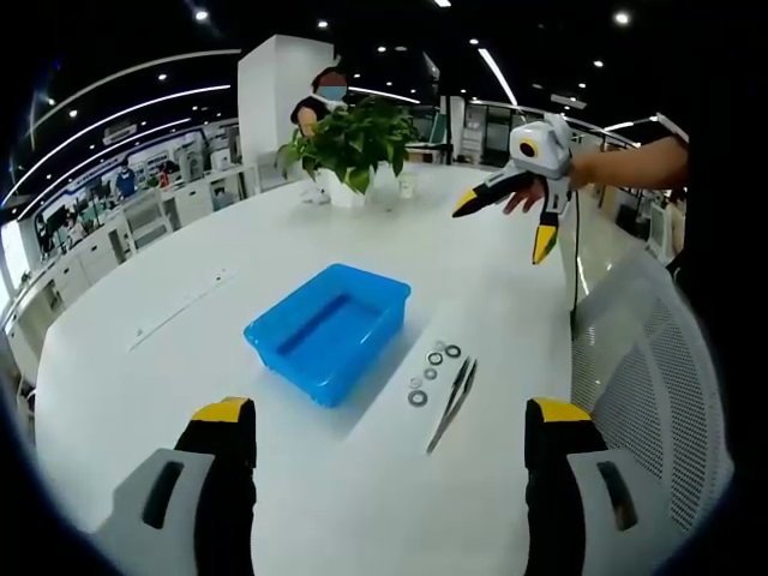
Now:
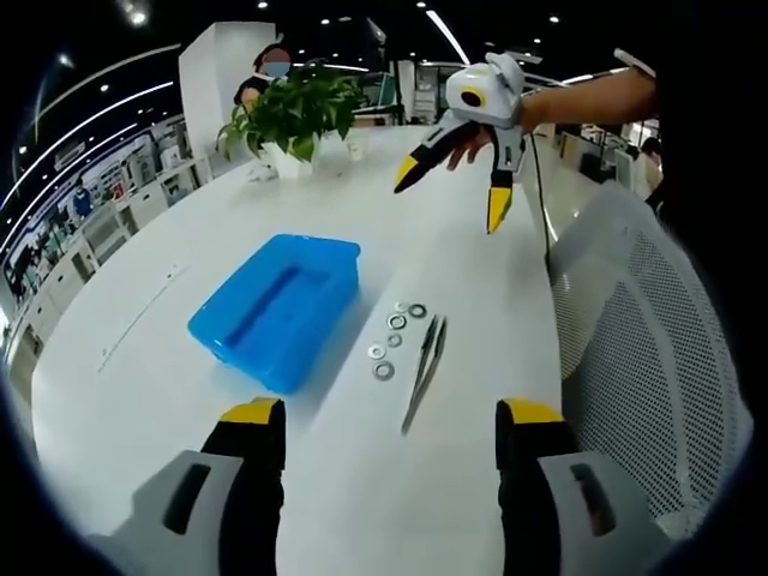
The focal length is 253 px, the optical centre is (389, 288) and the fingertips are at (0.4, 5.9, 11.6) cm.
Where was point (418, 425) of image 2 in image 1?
[442, 449]
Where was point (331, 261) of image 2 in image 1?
[383, 296]
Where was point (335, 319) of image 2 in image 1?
[380, 348]
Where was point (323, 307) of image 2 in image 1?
[374, 337]
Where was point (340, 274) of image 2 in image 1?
[389, 310]
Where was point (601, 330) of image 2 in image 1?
[614, 382]
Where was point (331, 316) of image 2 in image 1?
[378, 345]
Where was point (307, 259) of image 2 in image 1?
[359, 291]
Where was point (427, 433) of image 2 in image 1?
[452, 459]
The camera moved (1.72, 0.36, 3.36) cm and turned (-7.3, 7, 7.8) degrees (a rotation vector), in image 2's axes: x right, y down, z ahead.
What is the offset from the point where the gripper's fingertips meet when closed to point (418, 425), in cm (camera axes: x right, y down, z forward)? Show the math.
In image 1: (442, 449)
Lens distortion: too large to triangulate
Depth ≈ 17.3 cm
Right of the camera ≈ 2.2 cm
Down from the camera ≈ 10.5 cm
Offset = (right, down, depth) − fingertips = (2.2, 10.5, 17.3) − (0.4, 5.9, 11.6) = (1.8, 4.6, 5.7) cm
Between the fingers? no
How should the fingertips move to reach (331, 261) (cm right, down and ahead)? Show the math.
In image 1: (383, 296)
Lens distortion: small
Without the rotation = (383, 296) rotated by (7.3, -7, -7.8) degrees = (351, 267)
Disparity in x = 351 − 331 = 20 px
Pixels from centre = 351 − 389 = -38 px
Depth = (focal length × move right − pixels from centre × move ahead) ÷ disparity = (253 × 1.72 − (-38) × 3.36) ÷ 20 = (435.16 − (-127.68)) ÷ 20 = 562.84 ÷ 20 = 28.1 cm
Right of the camera = (x − centre x) × depth ÷ focal length = (331 − 389) × 28.1 ÷ 253 = -6.4 cm
Down from the camera = (y − centre y) × depth ÷ focal length = (261 − 288) × 28.1 ÷ 253 = -3.0 cm
Offset = (right, down, depth) − fingertips = (-6.4, -3.0, 28.1) − (0.4, 5.9, 11.6) = (-6.8, -8.9, 16.5) cm
Between the fingers? no
